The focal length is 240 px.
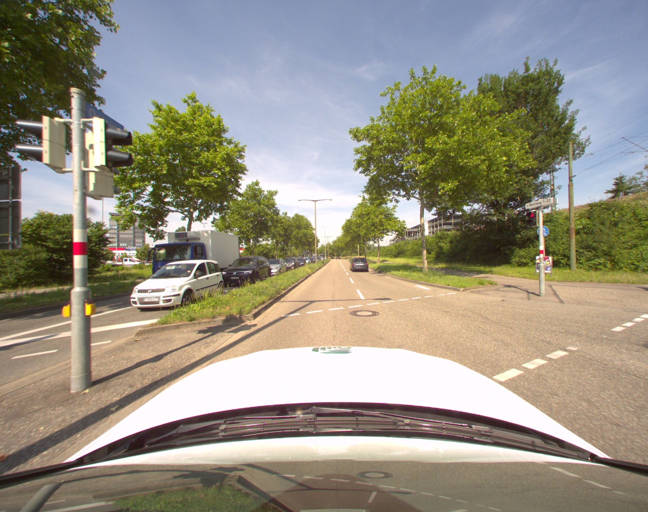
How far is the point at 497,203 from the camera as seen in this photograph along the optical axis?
24138mm

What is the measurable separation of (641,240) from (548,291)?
36.4ft

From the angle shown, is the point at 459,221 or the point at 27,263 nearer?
the point at 27,263

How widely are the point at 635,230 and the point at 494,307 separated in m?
16.8

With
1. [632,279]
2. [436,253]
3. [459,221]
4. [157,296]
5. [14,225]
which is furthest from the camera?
[436,253]

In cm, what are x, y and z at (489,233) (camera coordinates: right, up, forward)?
(1531, 199, 2300)

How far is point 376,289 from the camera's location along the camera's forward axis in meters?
10.8

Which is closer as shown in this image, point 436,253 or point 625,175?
point 436,253

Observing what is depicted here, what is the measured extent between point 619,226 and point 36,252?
38.0 metres

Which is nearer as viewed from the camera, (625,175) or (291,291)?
(291,291)

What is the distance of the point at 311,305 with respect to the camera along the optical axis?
7.28 metres

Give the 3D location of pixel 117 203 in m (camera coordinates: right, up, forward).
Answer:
(-16.42, 3.88, 18.84)

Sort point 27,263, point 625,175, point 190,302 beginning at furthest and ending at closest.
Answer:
point 625,175
point 27,263
point 190,302

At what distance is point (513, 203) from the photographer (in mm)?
23641

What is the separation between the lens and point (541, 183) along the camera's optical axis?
62.0 ft

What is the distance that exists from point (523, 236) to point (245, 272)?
77.4 feet

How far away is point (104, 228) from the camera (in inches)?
756

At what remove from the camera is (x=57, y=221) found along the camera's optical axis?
17562 millimetres

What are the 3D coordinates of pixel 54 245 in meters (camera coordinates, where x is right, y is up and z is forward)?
(-17.99, 0.57, 15.94)

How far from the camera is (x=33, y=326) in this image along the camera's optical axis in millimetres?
6062

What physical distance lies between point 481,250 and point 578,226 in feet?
36.6

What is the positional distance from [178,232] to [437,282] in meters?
14.5

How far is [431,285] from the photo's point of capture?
12182 millimetres
